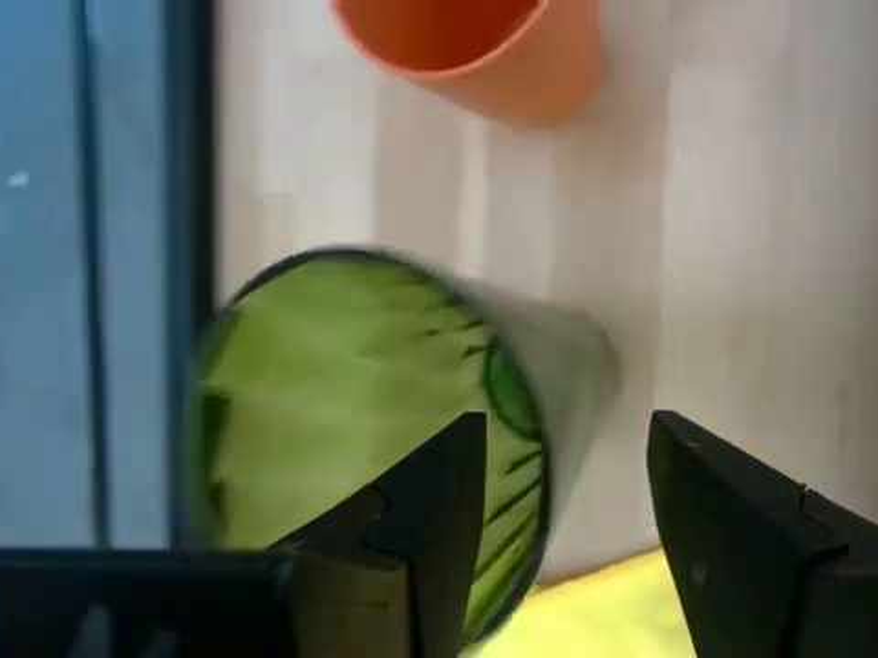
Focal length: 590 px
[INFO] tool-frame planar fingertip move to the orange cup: Left 1.5 cm, up 7.3 cm.
